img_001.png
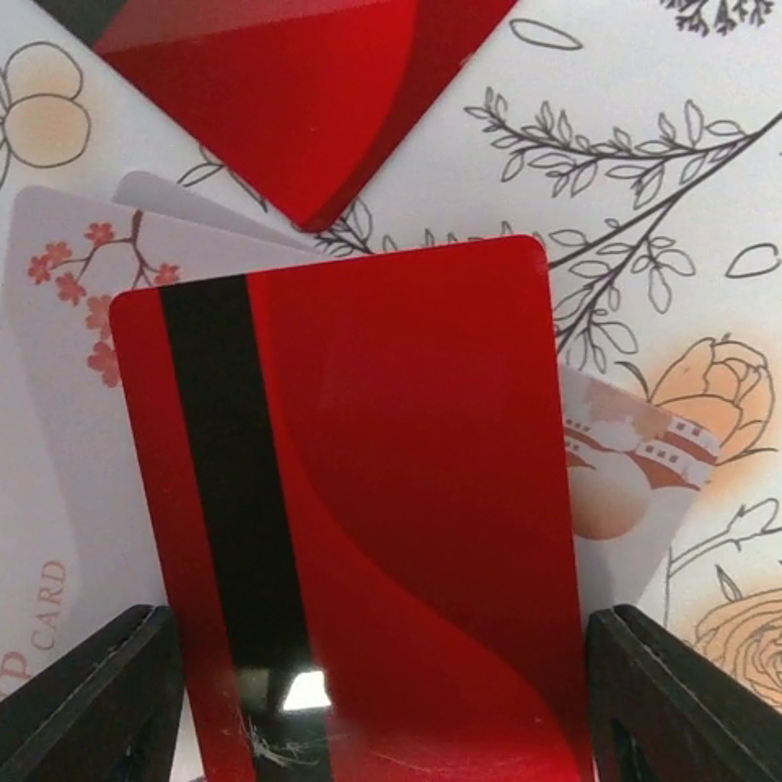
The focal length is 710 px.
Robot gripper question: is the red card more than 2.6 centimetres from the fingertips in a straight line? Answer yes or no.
Yes.
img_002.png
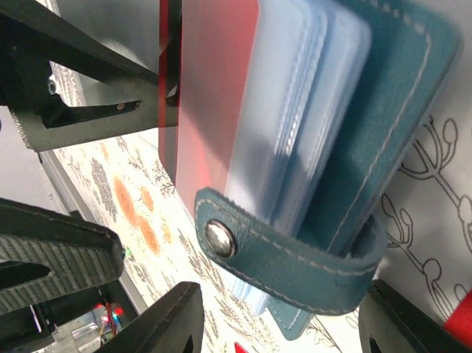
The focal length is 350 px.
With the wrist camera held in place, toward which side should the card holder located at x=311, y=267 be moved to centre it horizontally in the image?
Left.
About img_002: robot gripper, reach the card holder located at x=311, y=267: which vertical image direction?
Up.
